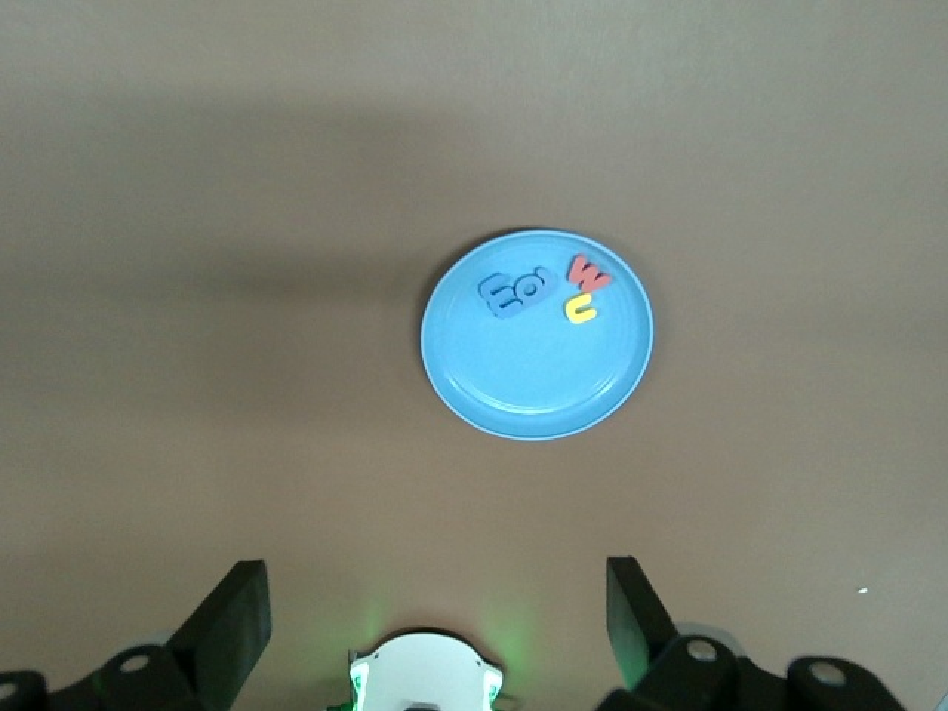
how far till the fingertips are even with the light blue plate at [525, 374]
36.2 cm
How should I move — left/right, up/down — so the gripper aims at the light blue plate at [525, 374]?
right by 5.8 cm, up by 0.3 cm
